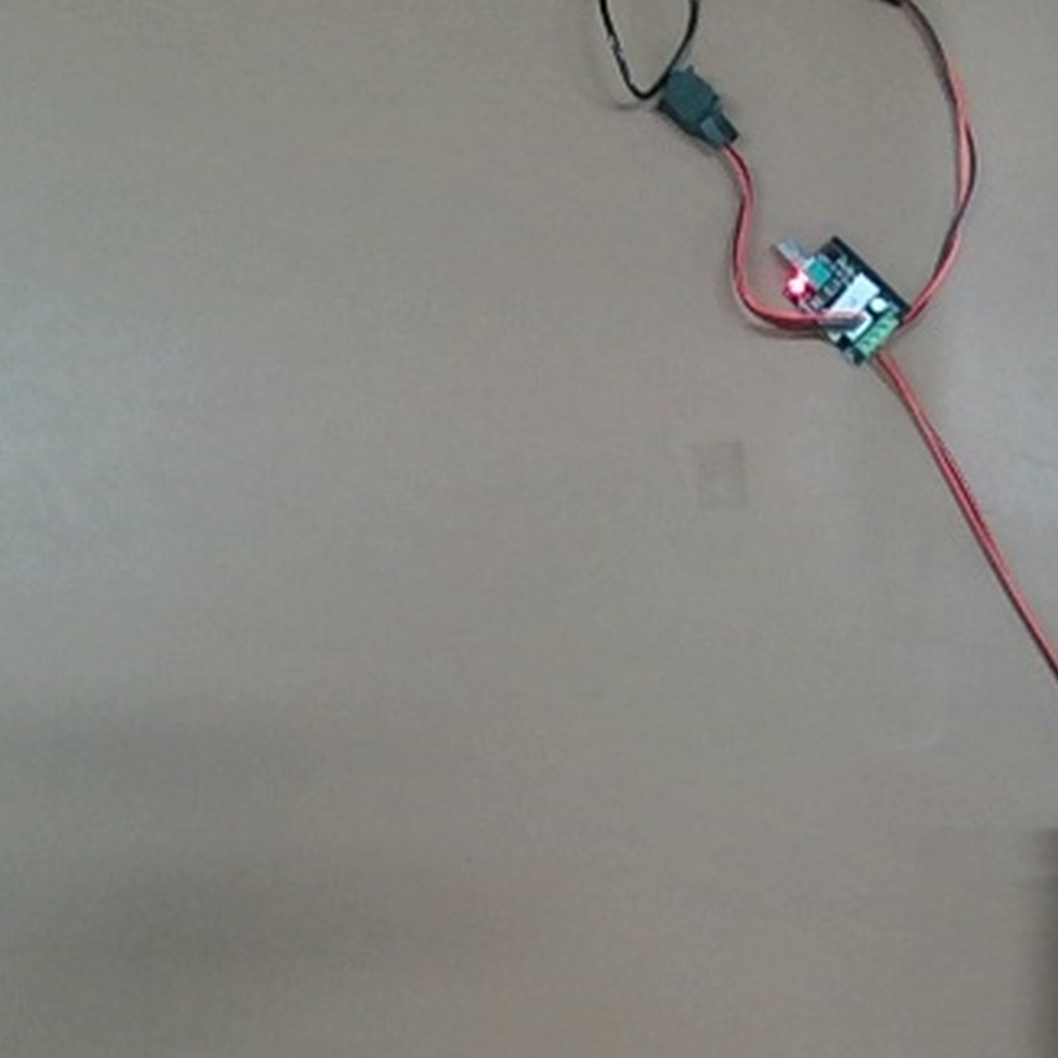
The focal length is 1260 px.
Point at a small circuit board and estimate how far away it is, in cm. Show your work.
Location: (835, 283)
Edge pixels: (787, 245), (886, 339)
Size in pixels = sqrt((886 - 787)^2 + (339 - 245)^2) = 137 px
Physical size ≈ 6.2 cm
Depth = focal length * physical size / size in pixels = 1260 * 6.2 / 137 = 57.0 cm
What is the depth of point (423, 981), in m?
0.589
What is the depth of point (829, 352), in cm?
57.3
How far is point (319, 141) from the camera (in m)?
0.563
